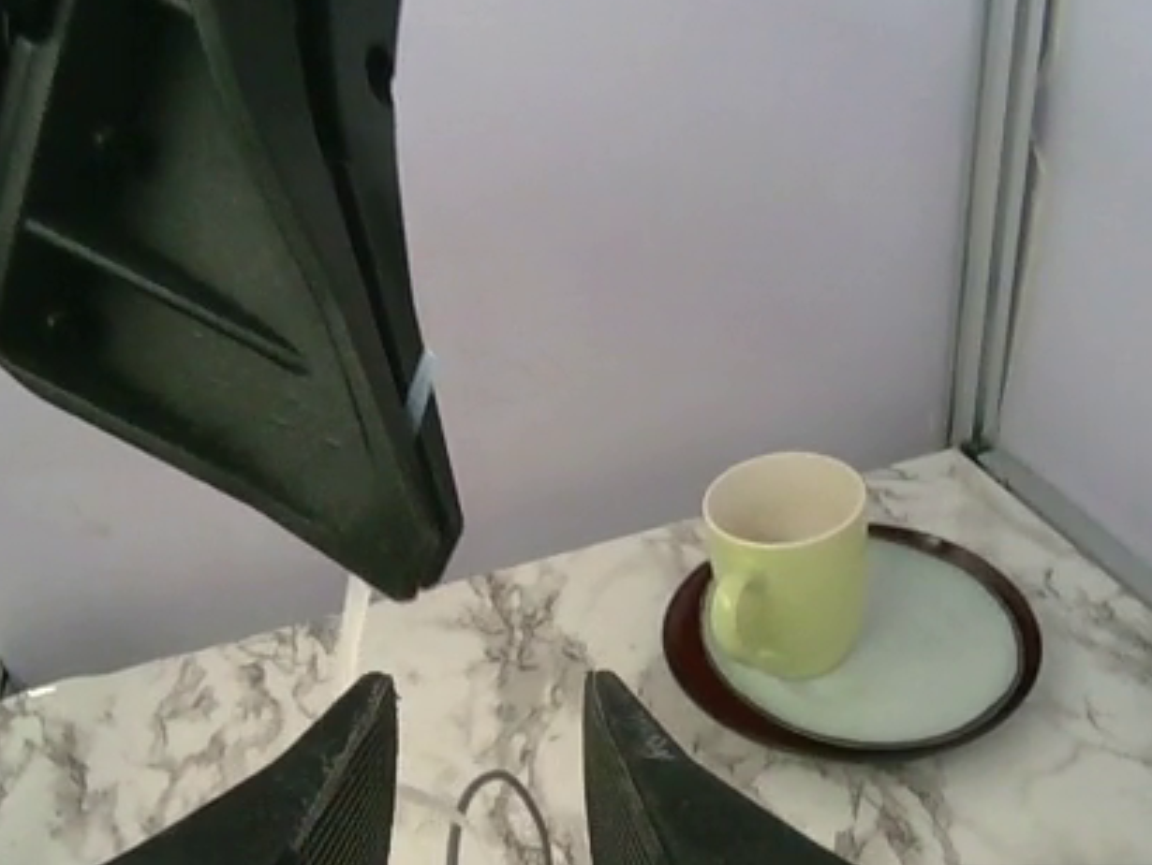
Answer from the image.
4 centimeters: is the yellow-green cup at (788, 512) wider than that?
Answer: yep
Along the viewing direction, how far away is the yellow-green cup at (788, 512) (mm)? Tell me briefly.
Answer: From the viewpoint of this photo, the yellow-green cup at (788, 512) is 597 millimeters away.
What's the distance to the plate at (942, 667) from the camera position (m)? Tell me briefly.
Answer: The plate at (942, 667) is at a depth of 0.592 meters.
